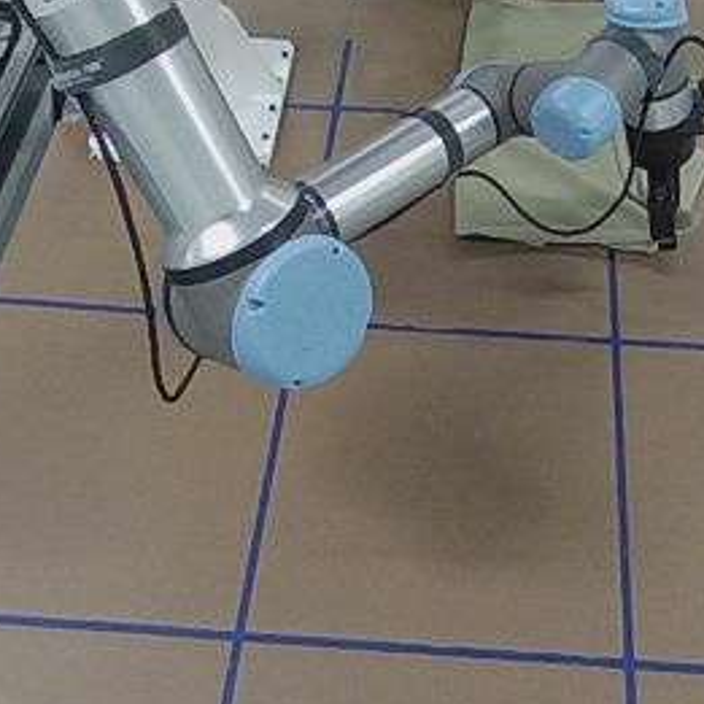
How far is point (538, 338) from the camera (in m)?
1.233
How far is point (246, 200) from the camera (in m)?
0.704
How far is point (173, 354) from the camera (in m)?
1.219
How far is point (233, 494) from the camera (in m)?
1.113
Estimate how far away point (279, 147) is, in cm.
142.3
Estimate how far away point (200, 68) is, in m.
0.676
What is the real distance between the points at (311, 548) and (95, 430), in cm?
30.0
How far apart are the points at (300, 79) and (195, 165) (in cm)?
88.1
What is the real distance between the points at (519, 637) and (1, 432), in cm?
63.6
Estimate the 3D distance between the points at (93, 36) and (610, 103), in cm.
48.3
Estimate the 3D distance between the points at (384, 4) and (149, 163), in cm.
104.3
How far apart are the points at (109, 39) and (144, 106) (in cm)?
4.7
